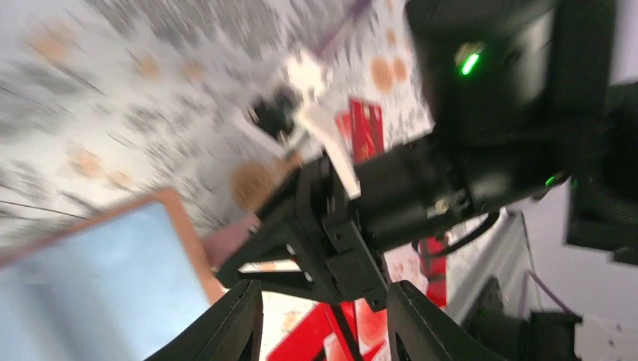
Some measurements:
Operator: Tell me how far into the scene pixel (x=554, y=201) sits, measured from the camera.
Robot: 63.5 cm.
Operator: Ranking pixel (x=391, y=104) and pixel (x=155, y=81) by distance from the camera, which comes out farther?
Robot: Pixel (x=391, y=104).
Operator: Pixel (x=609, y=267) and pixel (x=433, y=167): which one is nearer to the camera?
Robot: Pixel (x=433, y=167).
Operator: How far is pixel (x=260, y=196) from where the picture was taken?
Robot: 25.2 cm.
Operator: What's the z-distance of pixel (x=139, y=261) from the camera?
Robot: 18.6 cm.
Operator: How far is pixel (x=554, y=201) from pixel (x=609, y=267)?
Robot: 15.3 cm.
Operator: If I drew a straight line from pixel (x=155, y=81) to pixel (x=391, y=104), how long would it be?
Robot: 26.0 cm.
